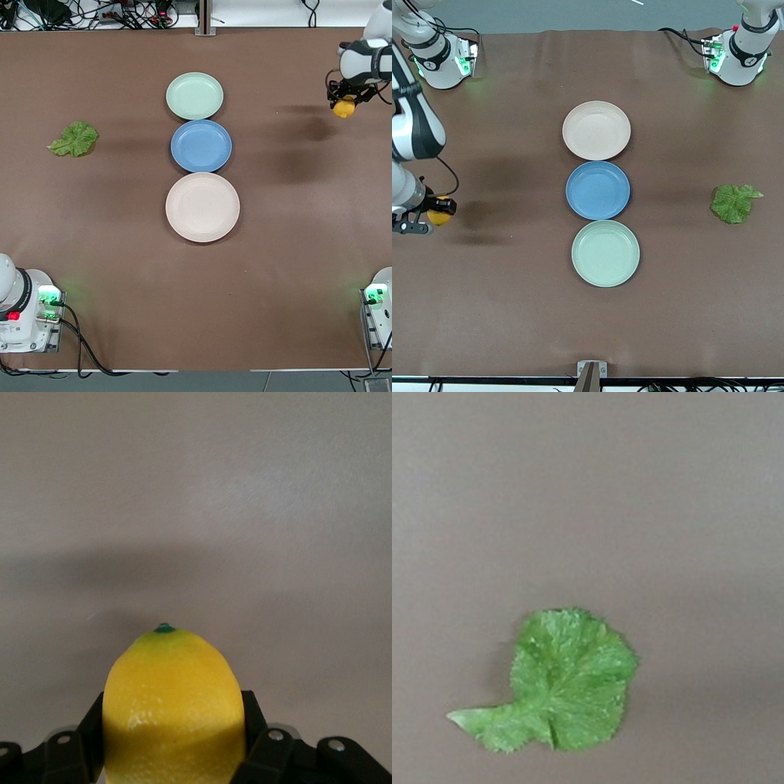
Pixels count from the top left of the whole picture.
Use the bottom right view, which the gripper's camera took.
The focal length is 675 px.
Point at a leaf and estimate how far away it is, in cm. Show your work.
Position in the image: (568, 680)
Edge pixels: (509, 752), (609, 629)
Apparent size = √((609 - 509)² + (752 - 629)²) = 159 px
Physical size ≈ 14.4 cm
Distance = focal length × physical size / apparent size = 675 × 14.4 / 159 = 61.1 cm
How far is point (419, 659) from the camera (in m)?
0.599
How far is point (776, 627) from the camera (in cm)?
61.0
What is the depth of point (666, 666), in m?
0.612
